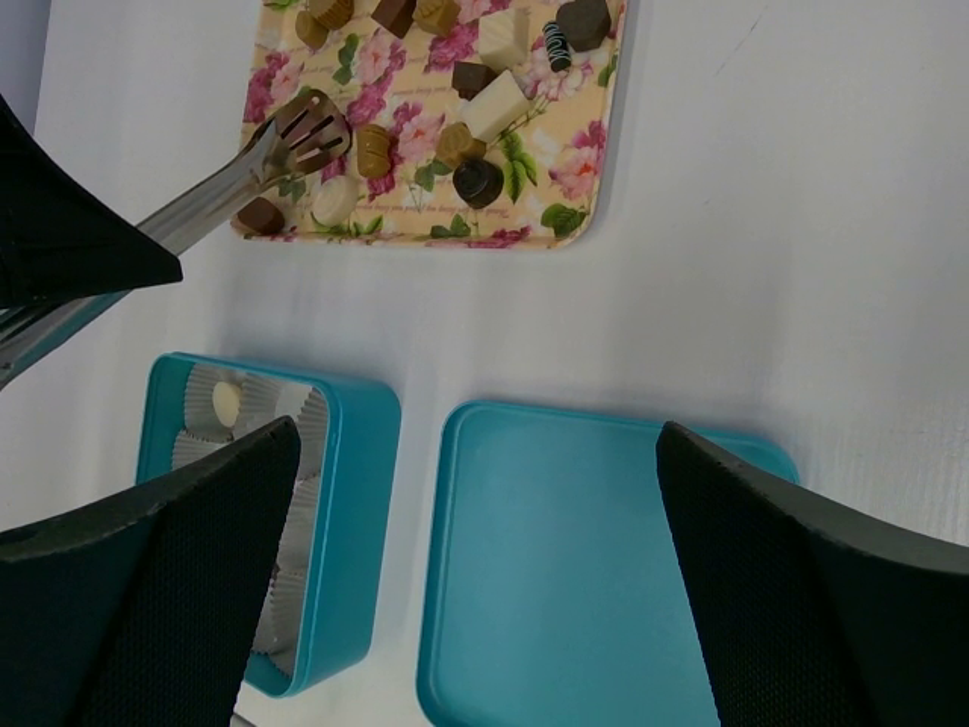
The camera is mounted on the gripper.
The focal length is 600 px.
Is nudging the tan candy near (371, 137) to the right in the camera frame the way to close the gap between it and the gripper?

yes

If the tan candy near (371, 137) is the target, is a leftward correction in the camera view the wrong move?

no

